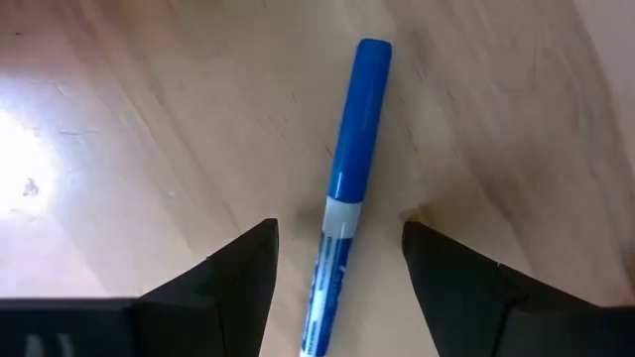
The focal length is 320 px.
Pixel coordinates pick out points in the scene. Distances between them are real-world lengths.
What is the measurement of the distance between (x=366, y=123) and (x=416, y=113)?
0.018 meters

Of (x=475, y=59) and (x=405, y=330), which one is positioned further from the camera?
(x=405, y=330)

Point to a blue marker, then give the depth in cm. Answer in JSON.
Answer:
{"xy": [349, 178], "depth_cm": 9.7}

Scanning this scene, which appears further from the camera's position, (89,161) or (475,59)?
(89,161)

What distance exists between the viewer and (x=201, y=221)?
0.119m

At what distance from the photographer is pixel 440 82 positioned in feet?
0.315

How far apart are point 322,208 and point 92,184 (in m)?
0.088

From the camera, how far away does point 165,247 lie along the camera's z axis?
0.406 ft

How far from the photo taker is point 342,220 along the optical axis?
0.333 ft

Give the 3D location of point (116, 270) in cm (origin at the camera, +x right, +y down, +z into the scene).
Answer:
(-8.3, 3.6, 12.9)

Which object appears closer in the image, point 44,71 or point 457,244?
point 457,244

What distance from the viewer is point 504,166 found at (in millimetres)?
100

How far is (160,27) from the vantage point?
10.2cm

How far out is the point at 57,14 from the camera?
0.105m

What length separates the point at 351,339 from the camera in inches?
4.90

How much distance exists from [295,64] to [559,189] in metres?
0.091

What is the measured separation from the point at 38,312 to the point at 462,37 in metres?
0.107

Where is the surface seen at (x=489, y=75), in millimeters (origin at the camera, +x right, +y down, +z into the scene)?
(50, -31, 94)
